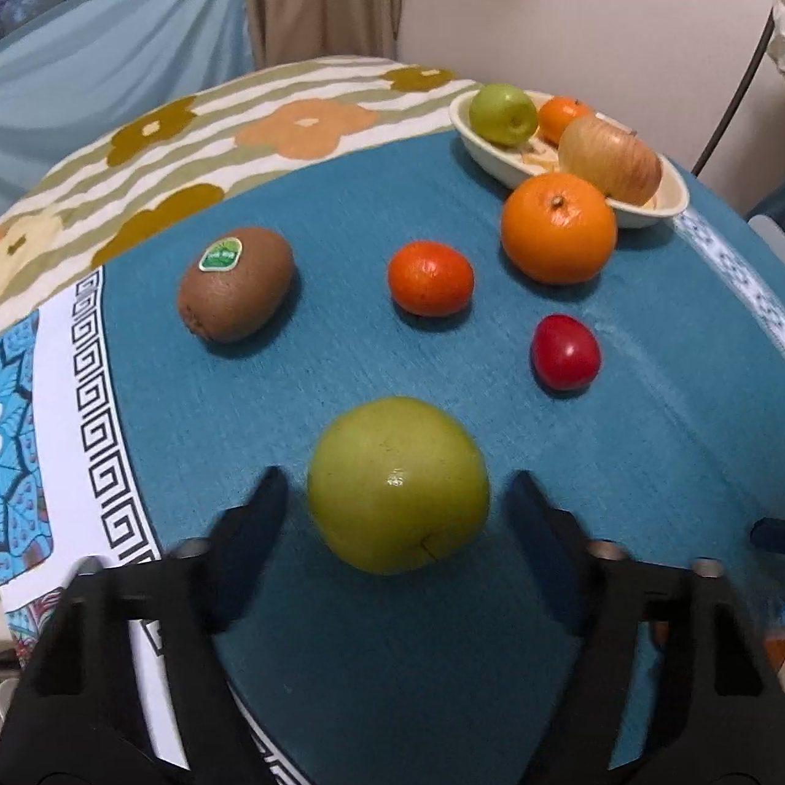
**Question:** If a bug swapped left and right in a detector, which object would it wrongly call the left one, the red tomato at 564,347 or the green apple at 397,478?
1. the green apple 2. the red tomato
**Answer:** 2. the red tomato

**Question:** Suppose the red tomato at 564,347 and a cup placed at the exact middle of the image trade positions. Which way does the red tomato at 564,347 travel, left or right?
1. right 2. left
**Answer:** 2. left

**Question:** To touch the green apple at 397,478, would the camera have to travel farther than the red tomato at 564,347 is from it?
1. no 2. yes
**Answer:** 1. no

